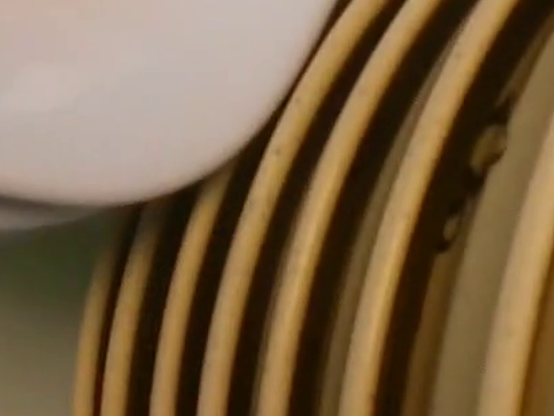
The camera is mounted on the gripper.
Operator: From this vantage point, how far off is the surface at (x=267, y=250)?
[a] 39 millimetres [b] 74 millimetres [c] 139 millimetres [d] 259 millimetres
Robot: c
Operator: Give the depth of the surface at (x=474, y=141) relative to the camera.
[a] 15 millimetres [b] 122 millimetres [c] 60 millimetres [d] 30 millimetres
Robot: b
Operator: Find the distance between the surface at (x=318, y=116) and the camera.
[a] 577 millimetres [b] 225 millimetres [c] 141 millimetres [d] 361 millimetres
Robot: c
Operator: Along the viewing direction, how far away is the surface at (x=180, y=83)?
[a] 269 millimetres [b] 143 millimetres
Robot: b
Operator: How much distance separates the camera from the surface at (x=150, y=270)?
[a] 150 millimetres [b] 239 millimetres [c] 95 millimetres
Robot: a
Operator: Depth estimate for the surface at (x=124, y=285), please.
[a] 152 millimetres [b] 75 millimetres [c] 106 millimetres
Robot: a
